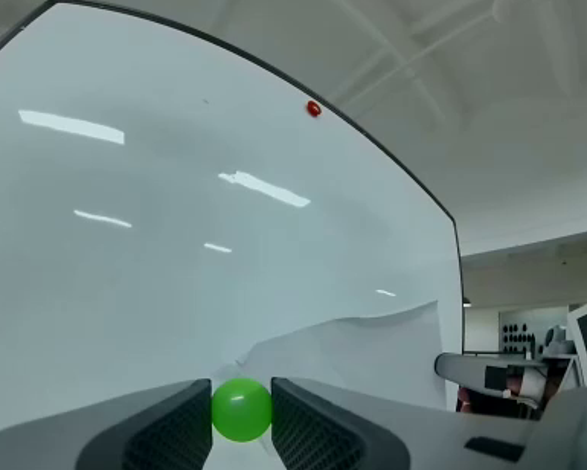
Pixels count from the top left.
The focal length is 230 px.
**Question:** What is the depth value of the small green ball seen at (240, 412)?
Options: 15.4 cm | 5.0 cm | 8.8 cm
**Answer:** 8.8 cm

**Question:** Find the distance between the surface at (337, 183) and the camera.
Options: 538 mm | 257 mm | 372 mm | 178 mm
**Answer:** 372 mm

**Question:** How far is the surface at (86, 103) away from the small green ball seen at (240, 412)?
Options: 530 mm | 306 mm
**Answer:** 306 mm

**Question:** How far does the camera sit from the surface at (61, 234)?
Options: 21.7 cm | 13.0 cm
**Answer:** 13.0 cm

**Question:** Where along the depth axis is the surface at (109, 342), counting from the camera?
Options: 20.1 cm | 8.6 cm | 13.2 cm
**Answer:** 13.2 cm

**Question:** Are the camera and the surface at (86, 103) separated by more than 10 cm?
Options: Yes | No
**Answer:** Yes

